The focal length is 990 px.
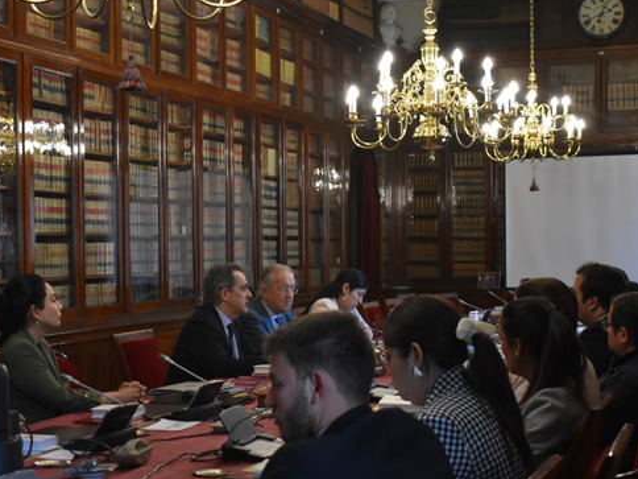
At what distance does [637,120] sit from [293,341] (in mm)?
9719

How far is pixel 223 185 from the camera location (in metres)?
7.69

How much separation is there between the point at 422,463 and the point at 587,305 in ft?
11.6

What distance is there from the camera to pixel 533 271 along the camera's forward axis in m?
11.1

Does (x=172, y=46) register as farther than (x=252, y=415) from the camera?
Yes

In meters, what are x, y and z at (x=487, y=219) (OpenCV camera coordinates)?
(1.87, -0.22, 11.22)

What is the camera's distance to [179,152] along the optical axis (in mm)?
7051

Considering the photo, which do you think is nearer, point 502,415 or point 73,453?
point 502,415

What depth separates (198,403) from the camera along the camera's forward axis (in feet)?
11.7

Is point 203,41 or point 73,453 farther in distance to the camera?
point 203,41

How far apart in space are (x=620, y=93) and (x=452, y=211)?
215 cm

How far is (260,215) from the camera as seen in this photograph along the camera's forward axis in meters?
8.25

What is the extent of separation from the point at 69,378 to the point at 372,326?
3487mm

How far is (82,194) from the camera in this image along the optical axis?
5913 mm

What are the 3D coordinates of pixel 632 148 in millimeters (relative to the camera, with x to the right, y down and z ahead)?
(3316, -959, 10848)

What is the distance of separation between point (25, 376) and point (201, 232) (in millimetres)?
3595

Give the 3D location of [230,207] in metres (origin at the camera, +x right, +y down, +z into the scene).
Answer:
(-0.70, -0.25, 7.75)

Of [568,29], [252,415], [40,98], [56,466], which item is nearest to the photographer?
[56,466]

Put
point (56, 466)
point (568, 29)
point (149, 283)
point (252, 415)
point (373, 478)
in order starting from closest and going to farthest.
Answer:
1. point (373, 478)
2. point (56, 466)
3. point (252, 415)
4. point (149, 283)
5. point (568, 29)

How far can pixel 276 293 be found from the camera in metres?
5.74

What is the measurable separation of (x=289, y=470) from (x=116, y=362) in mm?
4828

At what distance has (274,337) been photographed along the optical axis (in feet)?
6.64

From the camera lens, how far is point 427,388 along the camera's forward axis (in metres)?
2.48
